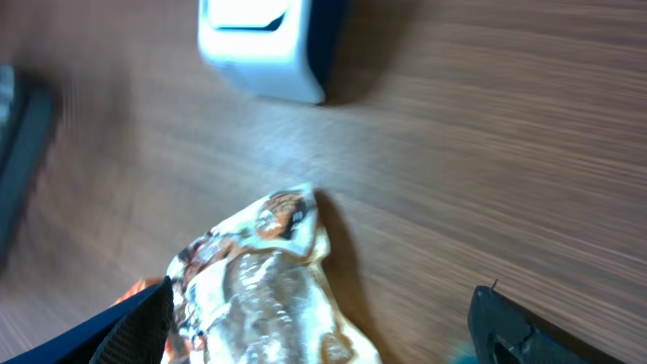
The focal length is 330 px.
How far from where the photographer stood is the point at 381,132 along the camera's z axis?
0.227 metres

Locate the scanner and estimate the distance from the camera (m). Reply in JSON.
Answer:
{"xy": [265, 44], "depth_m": 0.207}

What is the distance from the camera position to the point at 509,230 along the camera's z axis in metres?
0.183

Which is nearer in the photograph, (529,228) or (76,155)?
(529,228)

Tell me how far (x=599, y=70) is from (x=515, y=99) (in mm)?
42

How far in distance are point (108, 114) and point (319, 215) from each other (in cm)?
30.3

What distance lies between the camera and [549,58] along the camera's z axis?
18.9cm

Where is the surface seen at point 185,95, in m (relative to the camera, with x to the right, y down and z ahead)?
(-0.134, -0.085, 0.325)

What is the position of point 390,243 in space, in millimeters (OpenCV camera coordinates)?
(45, 40, 211)

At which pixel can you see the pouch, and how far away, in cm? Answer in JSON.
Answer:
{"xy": [262, 284], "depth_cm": 21.7}

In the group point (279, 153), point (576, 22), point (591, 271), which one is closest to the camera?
point (591, 271)

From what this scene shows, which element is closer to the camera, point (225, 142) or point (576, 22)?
point (576, 22)

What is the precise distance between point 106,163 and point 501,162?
0.387 meters

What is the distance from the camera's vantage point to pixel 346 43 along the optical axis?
251 mm

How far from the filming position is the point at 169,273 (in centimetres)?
27.3

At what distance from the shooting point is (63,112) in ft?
1.402

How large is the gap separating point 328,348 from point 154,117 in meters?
0.282

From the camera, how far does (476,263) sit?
7.39 inches

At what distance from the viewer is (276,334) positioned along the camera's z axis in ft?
0.689
